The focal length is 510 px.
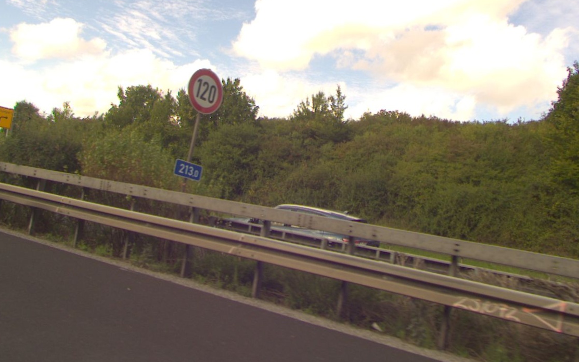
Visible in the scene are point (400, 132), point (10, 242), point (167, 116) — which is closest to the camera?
point (10, 242)

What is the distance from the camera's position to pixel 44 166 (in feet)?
33.3

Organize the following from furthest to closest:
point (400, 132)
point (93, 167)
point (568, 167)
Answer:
point (400, 132), point (568, 167), point (93, 167)

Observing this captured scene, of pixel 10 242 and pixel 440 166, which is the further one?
pixel 440 166

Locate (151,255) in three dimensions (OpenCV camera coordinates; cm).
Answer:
(-230, 119, 850)

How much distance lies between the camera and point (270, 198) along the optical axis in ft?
131

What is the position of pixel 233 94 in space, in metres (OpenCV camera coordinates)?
(-5.56, -8.34, 51.12)

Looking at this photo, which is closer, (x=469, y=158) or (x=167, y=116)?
(x=469, y=158)

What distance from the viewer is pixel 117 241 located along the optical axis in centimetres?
959

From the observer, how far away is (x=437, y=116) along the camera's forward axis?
2146 inches

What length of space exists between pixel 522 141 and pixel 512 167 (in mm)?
4351

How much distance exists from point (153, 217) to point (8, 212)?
555 cm

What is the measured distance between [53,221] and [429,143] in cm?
3420

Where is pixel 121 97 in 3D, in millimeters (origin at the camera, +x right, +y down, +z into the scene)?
(-22462, -10757, 68225)

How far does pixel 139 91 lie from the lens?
65.3 m

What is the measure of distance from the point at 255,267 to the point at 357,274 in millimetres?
2486

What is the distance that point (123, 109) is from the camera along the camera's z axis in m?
63.0

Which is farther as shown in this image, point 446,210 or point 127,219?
point 446,210

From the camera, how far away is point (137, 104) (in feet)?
216

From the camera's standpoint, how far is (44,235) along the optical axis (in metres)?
10.3

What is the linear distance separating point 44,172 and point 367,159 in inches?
1246

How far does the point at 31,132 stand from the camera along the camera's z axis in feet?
33.5

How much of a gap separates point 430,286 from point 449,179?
1164 inches
